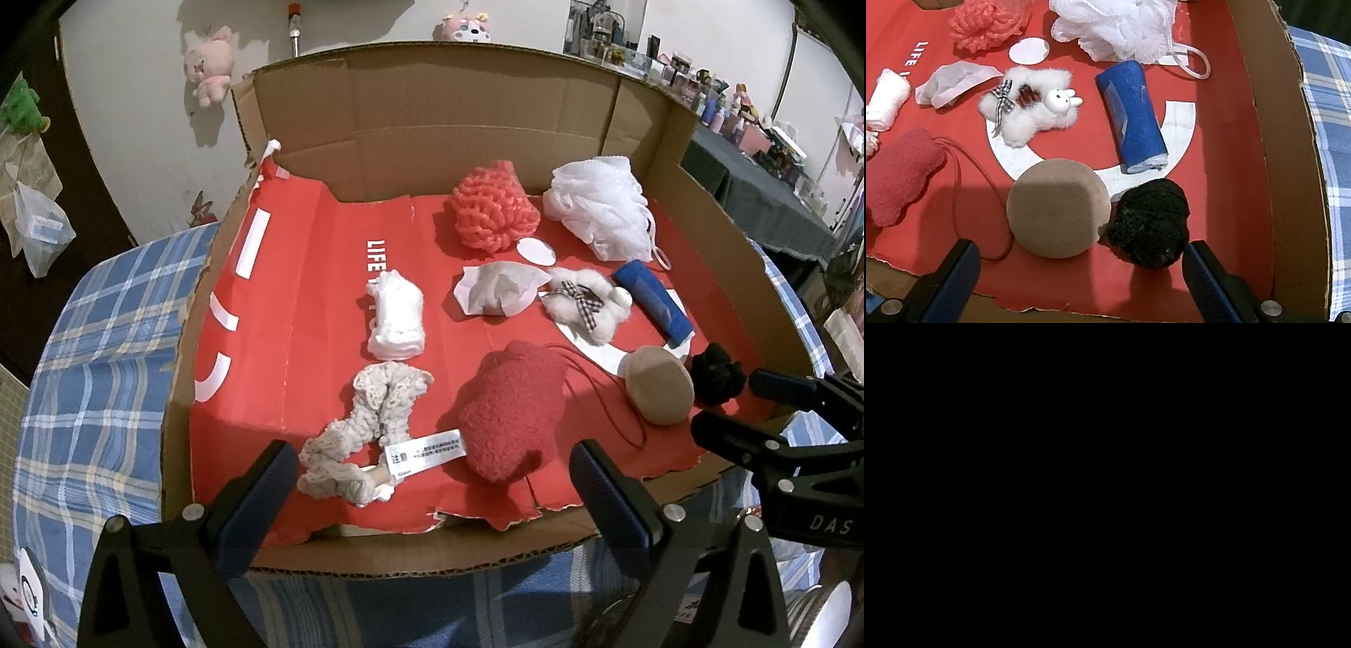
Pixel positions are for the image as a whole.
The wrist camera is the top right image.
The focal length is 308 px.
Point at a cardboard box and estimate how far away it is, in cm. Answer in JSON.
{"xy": [1293, 124], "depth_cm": 10.5}
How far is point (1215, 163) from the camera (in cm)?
16.4
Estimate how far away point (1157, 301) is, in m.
0.14
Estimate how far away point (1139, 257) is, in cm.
12.7
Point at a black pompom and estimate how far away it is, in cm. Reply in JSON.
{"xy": [1152, 223], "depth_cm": 12.6}
